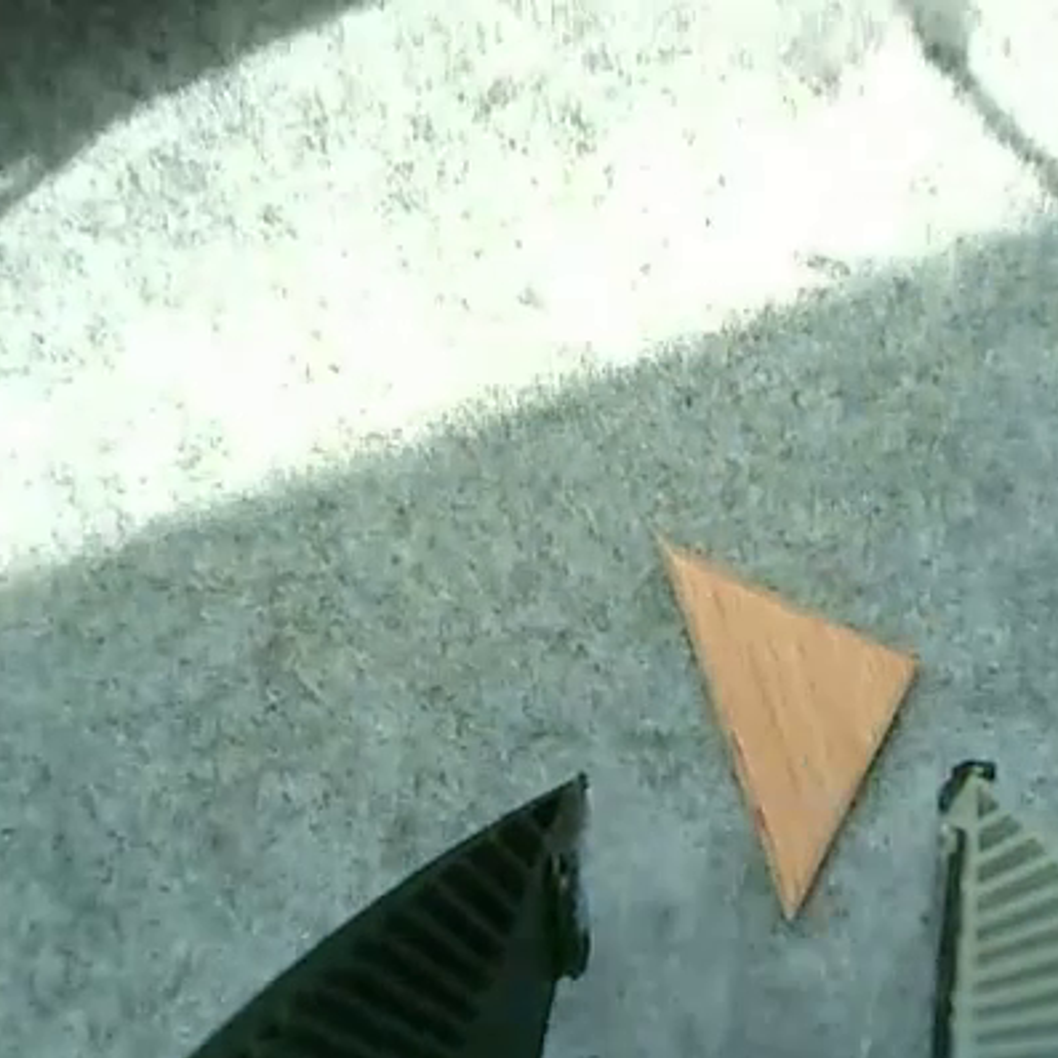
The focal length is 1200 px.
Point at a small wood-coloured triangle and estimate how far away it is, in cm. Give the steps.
Position in the image: (790, 699)
Endpoints: (722, 729), (916, 662)
Span in pixels = √((916 - 722)² + (729 - 662)²) = 205 px
True span ≈ 2.6 cm
Distance from the camera = focal length · true span / span in pixels = 1200 · 2.6 / 205 = 15.2 cm
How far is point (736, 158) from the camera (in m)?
0.157
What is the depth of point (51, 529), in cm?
17.5
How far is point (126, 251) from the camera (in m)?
0.172
